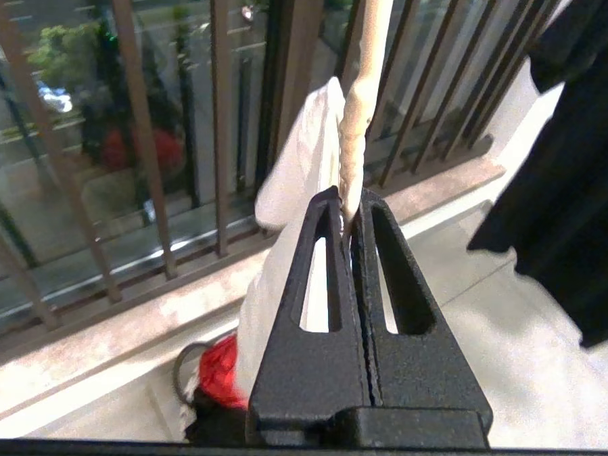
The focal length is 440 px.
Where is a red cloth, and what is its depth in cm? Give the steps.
Location: (218, 357)
Endpoints: (214, 345), (225, 406)
Apparent size = sqrt((225 - 214)**2 + (406 - 345)**2) = 62 px
Real size ~ 12.8 cm
Distance from the camera = focal length * real size / apparent size = 440 * 12.8 / 62 = 90.8 cm
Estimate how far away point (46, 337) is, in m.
0.95
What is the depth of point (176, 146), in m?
0.81
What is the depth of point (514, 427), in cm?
128.8
